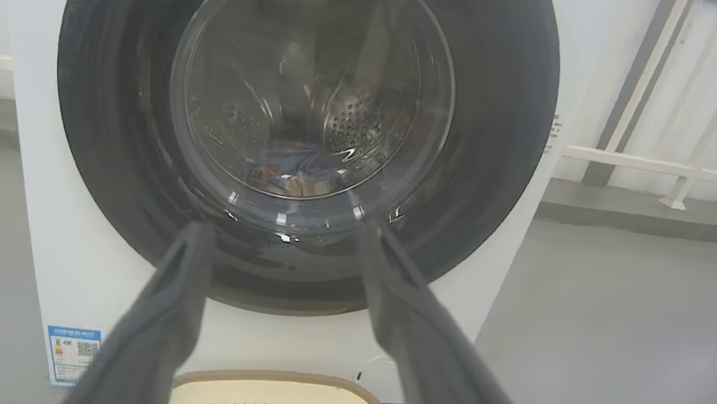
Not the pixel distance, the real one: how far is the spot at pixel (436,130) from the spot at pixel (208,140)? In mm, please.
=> 246
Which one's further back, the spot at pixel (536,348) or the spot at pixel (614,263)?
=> spot at pixel (614,263)
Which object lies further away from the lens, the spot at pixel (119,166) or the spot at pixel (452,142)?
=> spot at pixel (452,142)
